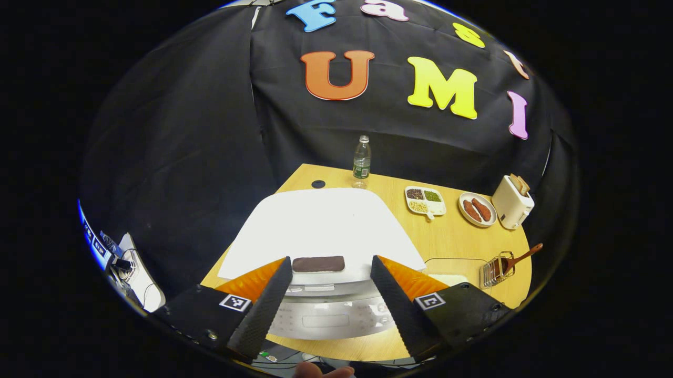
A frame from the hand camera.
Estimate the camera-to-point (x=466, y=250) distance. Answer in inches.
I'd estimate 13.2 inches.
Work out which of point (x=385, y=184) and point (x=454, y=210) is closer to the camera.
Going with point (x=454, y=210).
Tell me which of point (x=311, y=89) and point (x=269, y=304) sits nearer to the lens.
point (x=269, y=304)
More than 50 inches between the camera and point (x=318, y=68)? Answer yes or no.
no
